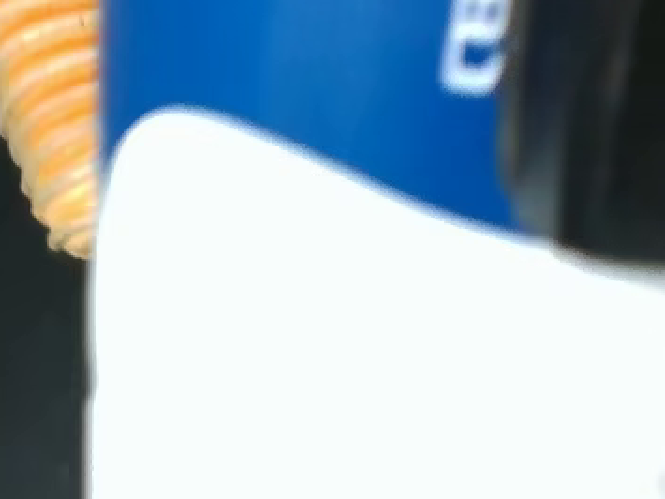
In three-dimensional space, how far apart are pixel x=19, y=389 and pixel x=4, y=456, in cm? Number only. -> 3
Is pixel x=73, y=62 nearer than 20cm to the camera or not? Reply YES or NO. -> NO.
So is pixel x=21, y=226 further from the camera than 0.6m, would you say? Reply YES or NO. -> NO.
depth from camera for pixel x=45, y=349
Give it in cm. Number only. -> 44
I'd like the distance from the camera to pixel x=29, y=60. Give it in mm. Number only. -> 445
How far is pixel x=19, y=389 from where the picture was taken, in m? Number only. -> 0.43
